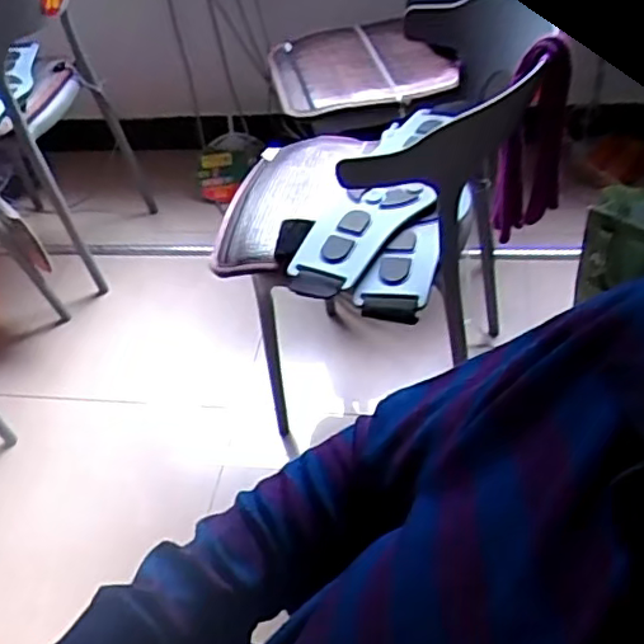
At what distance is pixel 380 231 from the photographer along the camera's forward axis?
1118mm

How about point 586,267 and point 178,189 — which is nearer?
point 586,267

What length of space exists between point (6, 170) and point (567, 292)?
1.581m

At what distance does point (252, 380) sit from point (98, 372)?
0.359 metres

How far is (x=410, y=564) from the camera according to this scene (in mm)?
324

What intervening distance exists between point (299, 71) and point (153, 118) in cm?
89.3

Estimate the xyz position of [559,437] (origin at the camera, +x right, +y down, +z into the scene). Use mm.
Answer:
(96, 47, 291)

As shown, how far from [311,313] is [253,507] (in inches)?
47.45

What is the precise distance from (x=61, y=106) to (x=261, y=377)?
0.900m

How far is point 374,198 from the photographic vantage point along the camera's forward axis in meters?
1.174

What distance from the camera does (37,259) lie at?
166.0 cm

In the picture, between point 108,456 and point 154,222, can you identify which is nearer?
point 108,456

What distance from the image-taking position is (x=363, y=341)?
178.1 cm

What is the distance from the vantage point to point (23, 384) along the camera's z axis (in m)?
1.597

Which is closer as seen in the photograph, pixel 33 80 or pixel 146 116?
pixel 33 80

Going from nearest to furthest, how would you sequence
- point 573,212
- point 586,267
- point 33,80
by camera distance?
point 586,267 → point 33,80 → point 573,212

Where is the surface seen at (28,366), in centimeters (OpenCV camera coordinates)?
(-67.6, 10.2, 165.1)

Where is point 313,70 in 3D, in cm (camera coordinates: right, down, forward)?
(-2.1, -58.7, 167.8)

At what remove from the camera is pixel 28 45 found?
5.417ft

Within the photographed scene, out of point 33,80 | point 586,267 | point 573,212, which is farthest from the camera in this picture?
point 573,212

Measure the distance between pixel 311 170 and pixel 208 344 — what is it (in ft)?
1.956

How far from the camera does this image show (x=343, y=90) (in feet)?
5.299

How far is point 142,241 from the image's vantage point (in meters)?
2.017
